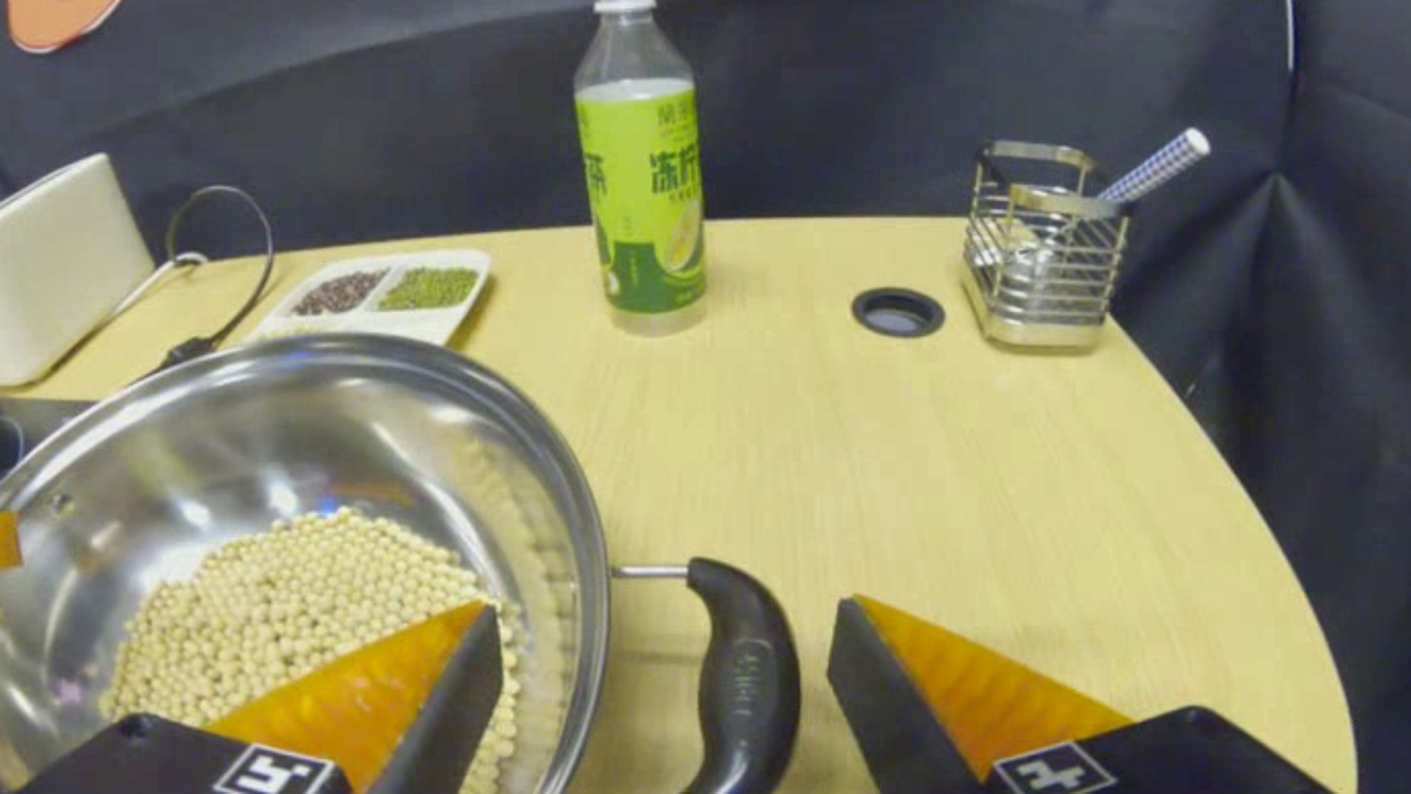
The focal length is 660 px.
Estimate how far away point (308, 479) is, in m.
0.256
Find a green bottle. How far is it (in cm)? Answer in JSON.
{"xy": [636, 83], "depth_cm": 29.9}
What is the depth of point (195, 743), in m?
0.064
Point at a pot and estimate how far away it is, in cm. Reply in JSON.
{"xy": [298, 425], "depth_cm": 25.5}
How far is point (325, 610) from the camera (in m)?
0.211
